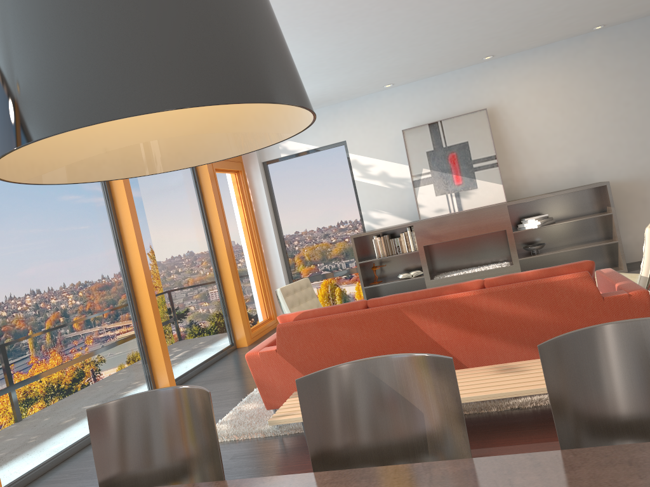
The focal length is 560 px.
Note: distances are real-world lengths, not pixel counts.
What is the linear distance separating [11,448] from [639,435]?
419 cm

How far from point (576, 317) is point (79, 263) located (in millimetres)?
4175

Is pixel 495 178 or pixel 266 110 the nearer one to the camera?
pixel 266 110

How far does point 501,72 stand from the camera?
7.87m

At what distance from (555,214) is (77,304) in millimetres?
6061

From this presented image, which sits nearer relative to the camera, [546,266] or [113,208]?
[113,208]

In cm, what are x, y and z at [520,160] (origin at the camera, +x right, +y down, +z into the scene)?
(275, -110, 790)

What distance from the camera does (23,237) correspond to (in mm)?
4615

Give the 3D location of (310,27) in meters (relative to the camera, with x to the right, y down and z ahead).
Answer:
(-0.13, -1.88, 5.02)

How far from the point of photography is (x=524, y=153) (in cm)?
788

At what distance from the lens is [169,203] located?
22.5 ft

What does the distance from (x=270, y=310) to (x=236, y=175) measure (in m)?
2.16

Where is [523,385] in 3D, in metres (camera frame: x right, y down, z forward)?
(1.04, 0.77, 2.95)

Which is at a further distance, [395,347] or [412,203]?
[412,203]

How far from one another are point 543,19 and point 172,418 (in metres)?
6.24

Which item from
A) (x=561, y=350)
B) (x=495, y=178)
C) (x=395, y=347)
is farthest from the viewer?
(x=495, y=178)

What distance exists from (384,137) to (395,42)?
241cm

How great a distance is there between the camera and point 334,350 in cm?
378

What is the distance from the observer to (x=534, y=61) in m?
7.75

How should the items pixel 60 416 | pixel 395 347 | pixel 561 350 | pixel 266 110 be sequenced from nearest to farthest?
pixel 266 110, pixel 561 350, pixel 395 347, pixel 60 416

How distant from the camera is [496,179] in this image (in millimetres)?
7710

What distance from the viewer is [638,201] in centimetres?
755

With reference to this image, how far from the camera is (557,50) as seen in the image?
25.1 feet
